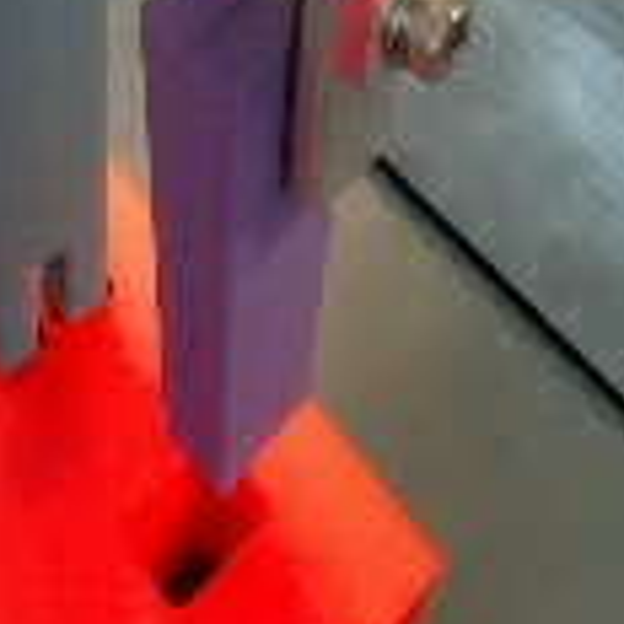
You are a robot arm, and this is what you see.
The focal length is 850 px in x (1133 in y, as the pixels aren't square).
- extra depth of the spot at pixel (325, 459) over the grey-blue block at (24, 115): 2 inches
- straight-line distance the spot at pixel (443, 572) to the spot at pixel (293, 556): 3 inches
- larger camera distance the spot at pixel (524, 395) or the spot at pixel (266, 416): the spot at pixel (524, 395)
